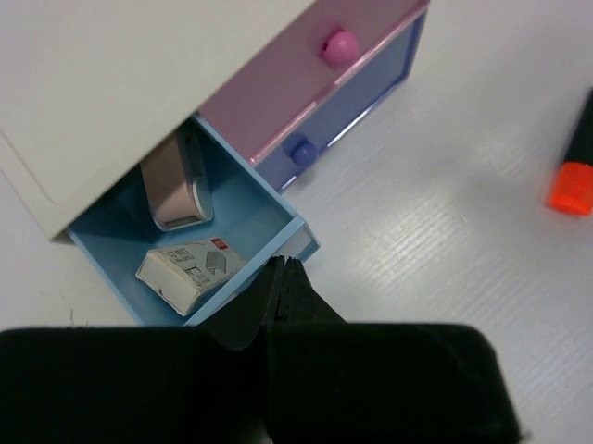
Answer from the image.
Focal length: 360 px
1. Where in the image can you see a periwinkle drawer?
(371, 83)
2. What distance is the spot at (507, 88) from the camera at (cm)? A rough figure will do. Number only.
29
3. how far is it the pink drawer at pixel (278, 97) to the spot at (533, 430)
Answer in cm. A rough figure will do. Number only.
27
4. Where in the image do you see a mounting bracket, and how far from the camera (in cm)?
Not in frame.
